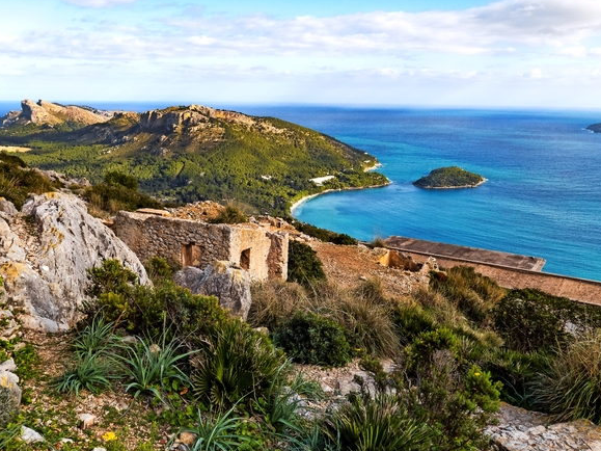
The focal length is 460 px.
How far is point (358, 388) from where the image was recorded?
5.21 meters

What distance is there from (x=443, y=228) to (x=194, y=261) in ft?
208

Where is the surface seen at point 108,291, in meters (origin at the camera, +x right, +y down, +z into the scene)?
(-2.18, 0.75, 5.19)

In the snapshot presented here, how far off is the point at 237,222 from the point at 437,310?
7472 millimetres

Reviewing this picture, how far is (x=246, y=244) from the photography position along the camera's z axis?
11.7 m

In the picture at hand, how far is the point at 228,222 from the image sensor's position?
15.1 meters

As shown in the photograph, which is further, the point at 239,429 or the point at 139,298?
the point at 139,298

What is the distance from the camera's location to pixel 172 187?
75163 mm

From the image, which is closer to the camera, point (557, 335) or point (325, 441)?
point (325, 441)

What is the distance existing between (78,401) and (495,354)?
5624 mm

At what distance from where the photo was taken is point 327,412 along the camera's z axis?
3.76m

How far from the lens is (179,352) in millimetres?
4614

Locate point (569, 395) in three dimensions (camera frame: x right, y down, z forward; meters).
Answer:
(2.85, 1.80, 4.97)

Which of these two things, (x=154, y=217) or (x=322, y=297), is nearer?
(x=322, y=297)

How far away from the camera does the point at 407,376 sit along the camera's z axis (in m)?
5.08

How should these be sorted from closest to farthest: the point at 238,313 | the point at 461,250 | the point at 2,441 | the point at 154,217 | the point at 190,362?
the point at 2,441, the point at 190,362, the point at 238,313, the point at 154,217, the point at 461,250

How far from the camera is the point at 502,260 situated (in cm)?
2579

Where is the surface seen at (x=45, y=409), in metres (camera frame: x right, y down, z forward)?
(-1.93, 1.39, 3.43)

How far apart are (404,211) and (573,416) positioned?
76.3m

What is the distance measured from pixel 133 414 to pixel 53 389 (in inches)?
27.7

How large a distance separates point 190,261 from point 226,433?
8.35 m

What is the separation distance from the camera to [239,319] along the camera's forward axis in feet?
15.4

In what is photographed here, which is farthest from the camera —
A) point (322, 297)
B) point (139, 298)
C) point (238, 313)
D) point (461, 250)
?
point (461, 250)
